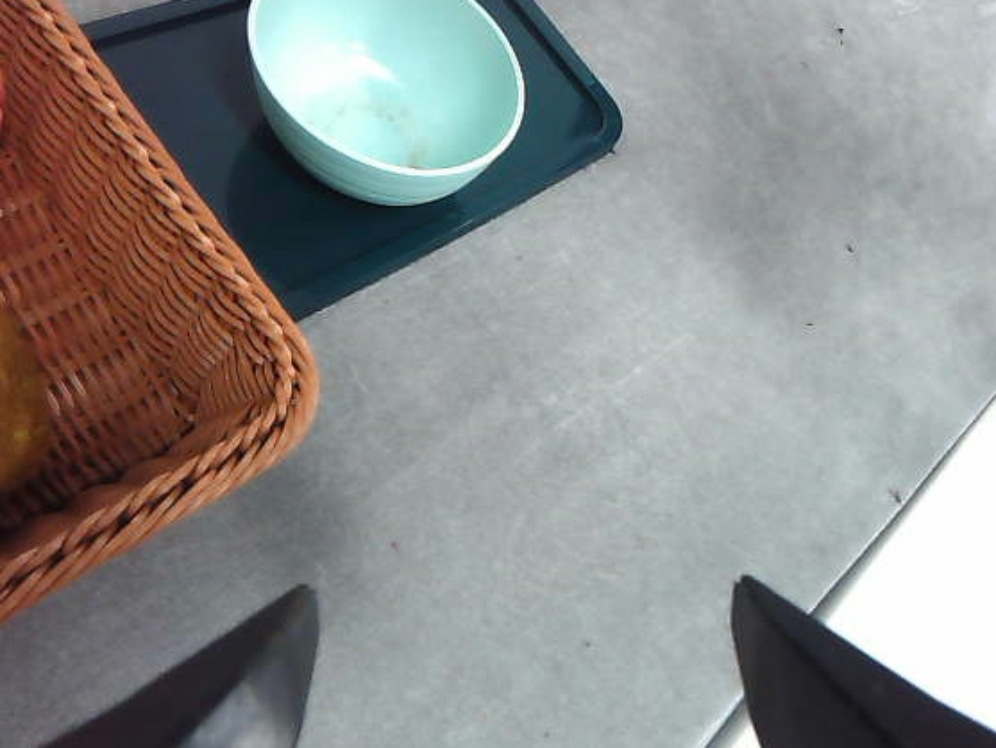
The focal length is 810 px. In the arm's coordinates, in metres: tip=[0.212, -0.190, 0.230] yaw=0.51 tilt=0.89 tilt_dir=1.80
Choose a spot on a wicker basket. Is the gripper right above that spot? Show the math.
Wicker basket: at (179, 367)
Spot straight below the gripper: (348, 743)
Gap right in the picture ≈ -0.080 m
Gap up in the picture ≈ 0.127 m
Picture right, in the arm's axes = (cos(yaw), sin(yaw)) = (cos(0.51), sin(0.51)) = (0.873, 0.488)
Picture up, in the arm's axes = (-sin(yaw), cos(yaw)) = (-0.488, 0.873)
Move = gap right × picture right + gap up × picture up = -0.080 × (0.873, 0.488) + 0.127 × (-0.488, 0.873) = (-0.132, 0.072) m
Goal = tip + move = (0.212, -0.190) + (-0.132, 0.072) = (0.080, -0.118) m
Distance to move = √((-0.132)² + 0.072²) = 0.150 m
Lined up (within 0.02 m)? 0.150 ≥ 0.02, so no
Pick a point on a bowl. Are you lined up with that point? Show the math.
Bowl: at (390, 81)
Spot straight below the gripper: (348, 743)
Gap right in the picture ≈ -0.013 m, ignoring height (the point only appears right of the landing spot because of the viewpoint)
Gap up in the picture ≈ 0.309 m
Picture right, in the arm's axes = (cos(yaw), sin(yaw)) = (cos(0.51), sin(0.51)) = (0.873, 0.488)
Picture up, in the arm's axes = (-sin(yaw), cos(yaw)) = (-0.488, 0.873)
Move = gap right × picture right + gap up × picture up = -0.013 × (0.873, 0.488) + 0.309 × (-0.488, 0.873) = (-0.162, 0.263) m
Goal = tip + move = (0.212, -0.190) + (-0.162, 0.263) = (0.050, 0.073) m
Distance to move = √((-0.162)² + 0.263²) = 0.309 m
Lined up (within 0.02 m)? 0.309 ≥ 0.02, so no
